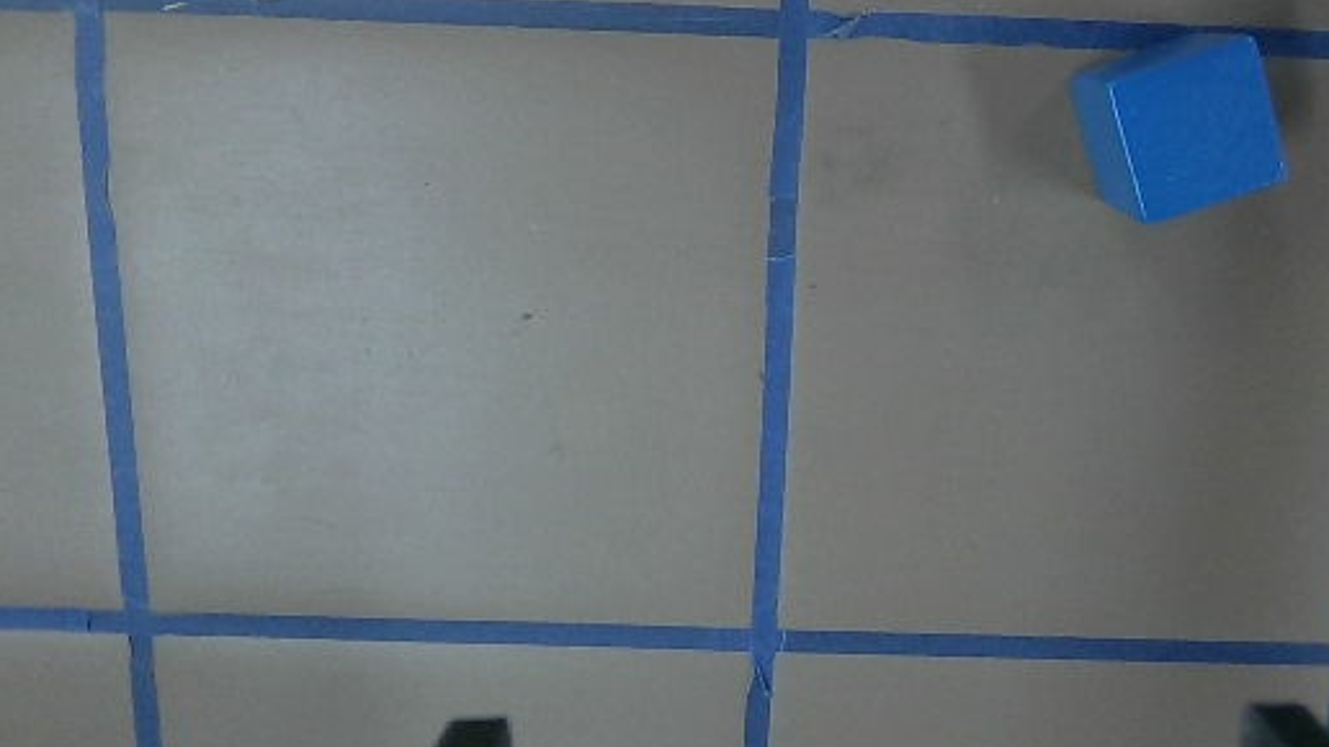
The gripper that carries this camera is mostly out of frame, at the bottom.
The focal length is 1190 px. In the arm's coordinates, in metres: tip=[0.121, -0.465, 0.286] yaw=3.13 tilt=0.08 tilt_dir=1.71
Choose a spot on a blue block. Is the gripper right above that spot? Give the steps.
Blue block: pixel (1178, 124)
Spot straight below the gripper: (805, 327)
Offset right in the picture ≈ 0.119 m
Offset up in the picture ≈ 0.074 m
Picture right, in the arm's axes = (cos(yaw), sin(yaw)) = (cos(3.13), sin(3.13)) = (-1.000, 0.012)
Picture up, in the arm's axes = (-sin(yaw), cos(yaw)) = (-0.012, -1.000)
Move = offset right × picture right + offset up × picture up = 0.119 × (-1.000, 0.012) + 0.074 × (-0.012, -1.000) = (-0.120, -0.073) m
Target = tip + move = (0.121, -0.465) + (-0.120, -0.073) = (0.001, -0.538) m
Distance to move = √((-0.120)² + (-0.073)²) = 0.140 m
Lined up (within 0.02 m)? 0.140 ≥ 0.02, so no
